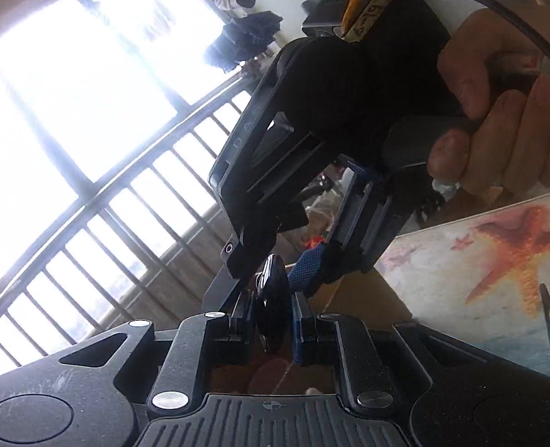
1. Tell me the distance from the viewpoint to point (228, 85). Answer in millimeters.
approximately 1754 millimeters
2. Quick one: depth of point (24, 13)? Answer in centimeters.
approximately 132.0 centimeters
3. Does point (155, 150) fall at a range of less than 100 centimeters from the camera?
nope
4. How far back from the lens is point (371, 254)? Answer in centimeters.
approximately 17.5 centimeters
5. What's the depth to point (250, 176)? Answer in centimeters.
approximately 14.1 centimeters
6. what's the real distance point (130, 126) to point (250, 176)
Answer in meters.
approximately 1.714 meters
